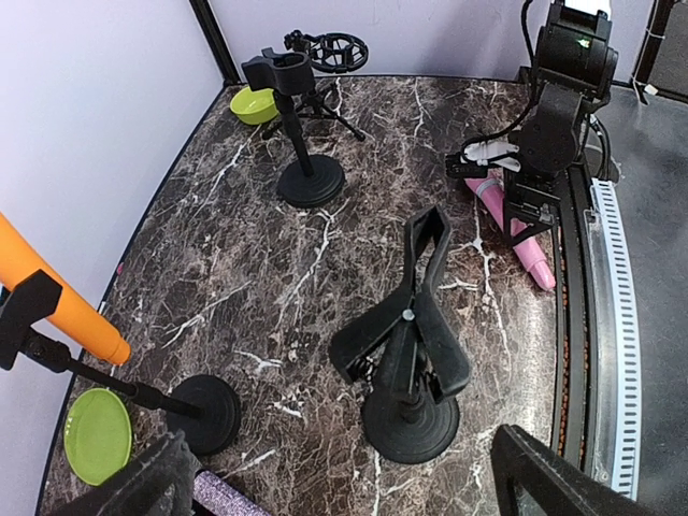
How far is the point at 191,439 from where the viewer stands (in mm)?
404

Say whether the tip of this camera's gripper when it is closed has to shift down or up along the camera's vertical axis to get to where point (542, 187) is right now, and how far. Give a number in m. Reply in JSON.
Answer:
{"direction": "up", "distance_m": 0.136}

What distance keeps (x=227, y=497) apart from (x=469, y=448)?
0.277 m

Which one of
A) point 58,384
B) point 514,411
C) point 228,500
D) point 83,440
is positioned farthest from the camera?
point 58,384

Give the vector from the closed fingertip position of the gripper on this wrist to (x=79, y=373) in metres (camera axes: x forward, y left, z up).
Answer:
(0.153, 0.215, -0.040)

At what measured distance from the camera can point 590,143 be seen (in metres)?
0.530

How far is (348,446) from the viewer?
1.268 feet

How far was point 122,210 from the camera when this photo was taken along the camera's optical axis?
0.622 meters

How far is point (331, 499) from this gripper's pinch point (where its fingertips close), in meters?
0.343

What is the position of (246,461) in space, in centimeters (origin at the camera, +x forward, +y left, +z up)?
(39.6, 10.8, -24.6)

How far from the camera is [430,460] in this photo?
14.18 inches

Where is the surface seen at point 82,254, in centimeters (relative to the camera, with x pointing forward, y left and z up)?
(54.0, 44.1, 0.9)

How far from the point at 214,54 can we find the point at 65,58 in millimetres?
448

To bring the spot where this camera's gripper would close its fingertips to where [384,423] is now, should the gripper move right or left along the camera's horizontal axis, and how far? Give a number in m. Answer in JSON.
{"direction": "right", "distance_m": 0.052}

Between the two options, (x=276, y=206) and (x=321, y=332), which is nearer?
(x=321, y=332)

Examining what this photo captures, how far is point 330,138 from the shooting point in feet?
2.144

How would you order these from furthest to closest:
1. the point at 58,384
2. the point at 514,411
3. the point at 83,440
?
the point at 58,384 → the point at 83,440 → the point at 514,411

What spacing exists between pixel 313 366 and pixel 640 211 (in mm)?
558

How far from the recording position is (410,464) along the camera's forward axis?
0.362 m

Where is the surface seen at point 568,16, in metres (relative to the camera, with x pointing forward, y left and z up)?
(0.255, -0.227, 0.237)

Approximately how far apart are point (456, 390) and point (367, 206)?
18.06 inches

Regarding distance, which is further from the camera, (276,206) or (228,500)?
(276,206)

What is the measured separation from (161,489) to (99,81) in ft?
2.268

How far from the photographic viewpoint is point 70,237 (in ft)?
1.683

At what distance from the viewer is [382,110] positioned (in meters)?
0.667

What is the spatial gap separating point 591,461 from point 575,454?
0.025 m
